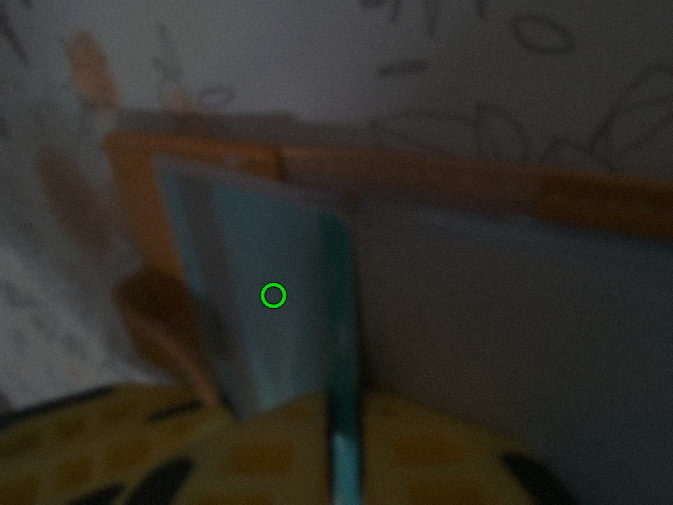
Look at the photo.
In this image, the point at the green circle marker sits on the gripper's left.
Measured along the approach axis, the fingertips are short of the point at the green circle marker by 0.7 centimeters.
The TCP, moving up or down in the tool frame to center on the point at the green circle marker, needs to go 2.6 centimeters up.
